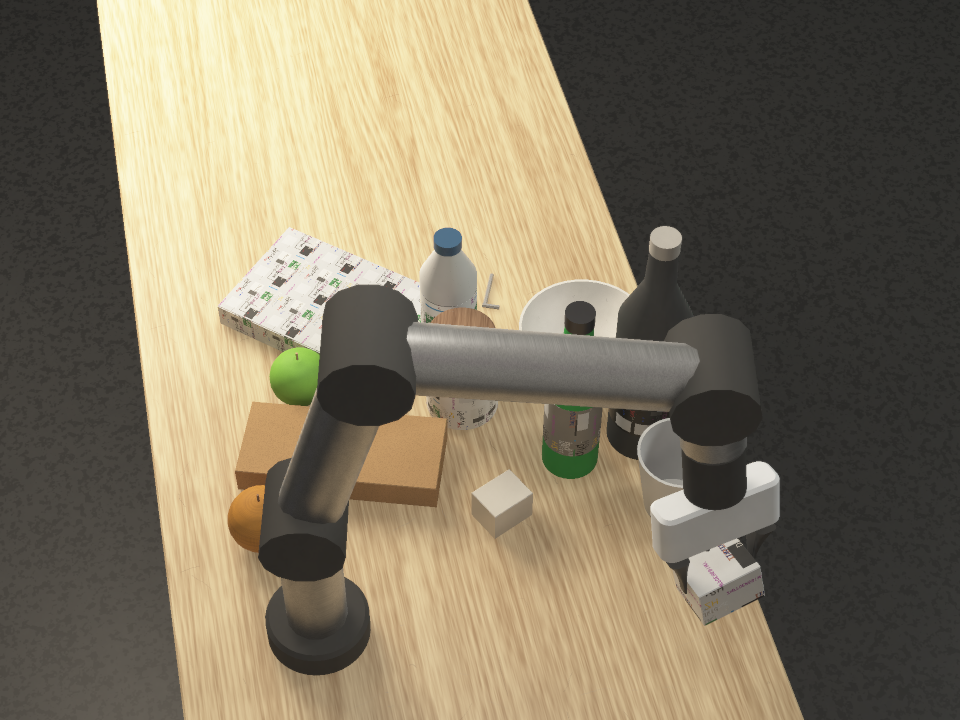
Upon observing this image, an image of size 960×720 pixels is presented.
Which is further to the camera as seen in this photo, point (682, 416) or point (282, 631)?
point (282, 631)

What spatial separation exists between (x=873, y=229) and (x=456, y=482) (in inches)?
65.93

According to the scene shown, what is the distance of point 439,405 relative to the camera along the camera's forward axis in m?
1.81

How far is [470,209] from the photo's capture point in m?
2.05

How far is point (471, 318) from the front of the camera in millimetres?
1773

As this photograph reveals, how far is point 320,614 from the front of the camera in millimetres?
1590

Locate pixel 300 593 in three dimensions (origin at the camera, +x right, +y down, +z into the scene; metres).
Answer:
(-0.166, 0.216, 1.563)

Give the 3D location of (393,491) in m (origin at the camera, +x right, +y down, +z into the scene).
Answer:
(-0.090, 0.136, 1.752)

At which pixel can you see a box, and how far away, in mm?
(722, 581), 1564 mm

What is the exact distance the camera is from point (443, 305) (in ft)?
5.92

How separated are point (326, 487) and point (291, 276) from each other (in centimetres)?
55.0

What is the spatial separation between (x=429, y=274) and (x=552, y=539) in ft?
1.01

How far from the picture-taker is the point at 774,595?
269.4 cm

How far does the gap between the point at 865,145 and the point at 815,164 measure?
121 mm

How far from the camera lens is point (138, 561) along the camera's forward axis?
8.957ft

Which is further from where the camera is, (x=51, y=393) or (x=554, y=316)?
(x=51, y=393)

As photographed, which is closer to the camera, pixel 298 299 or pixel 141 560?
pixel 298 299

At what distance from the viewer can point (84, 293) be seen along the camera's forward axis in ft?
10.20
